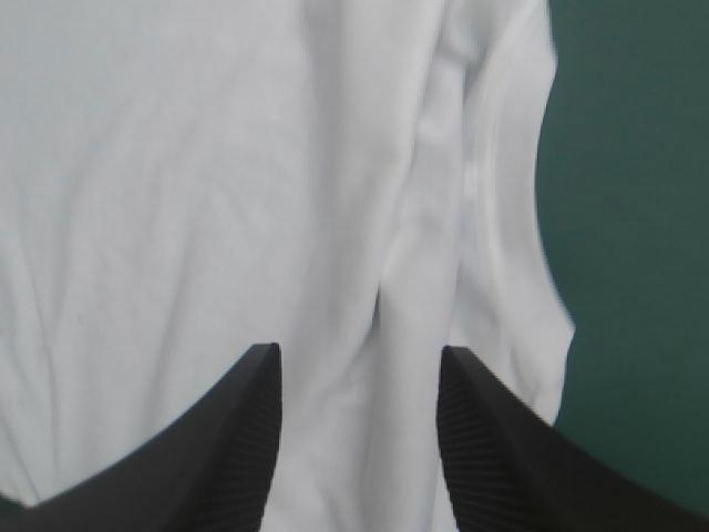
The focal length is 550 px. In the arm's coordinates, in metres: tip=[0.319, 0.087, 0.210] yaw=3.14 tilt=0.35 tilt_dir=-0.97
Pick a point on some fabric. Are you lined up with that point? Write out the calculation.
Fabric: pixel (301, 174)
Spot straight below the gripper: (413, 291)
Error right in the image ≈ -0.053 m
Error up in the image ≈ 0.052 m
Image right, in the arm's axes = (cos(yaw), sin(yaw)) = (cos(3.14), sin(3.14)) = (-1.000, 0.002)
Image up, in the arm's axes = (-sin(yaw), cos(yaw)) = (-0.002, -1.000)
Move = error right * image right + error up * image up = -0.053 * (-1.000, 0.002) + 0.052 * (-0.002, -1.000) = (0.053, -0.052) m
Goal = tip + move = (0.319, 0.087) + (0.053, -0.052) = (0.372, 0.035) m
Distance to move = sqrt(0.053^2 + (-0.052)^2) = 0.074 m
Lined up (within 0.02 m)? 0.074 >= 0.02, so no
